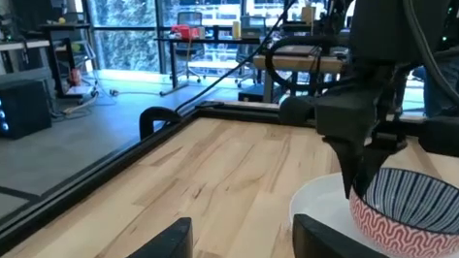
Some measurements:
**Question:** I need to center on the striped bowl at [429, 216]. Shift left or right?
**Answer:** right

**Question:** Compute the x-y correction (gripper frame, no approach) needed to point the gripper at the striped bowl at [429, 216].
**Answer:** 0.233 m to the right, 0.107 m down

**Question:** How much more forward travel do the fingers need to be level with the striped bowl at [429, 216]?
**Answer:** about 0.217 m

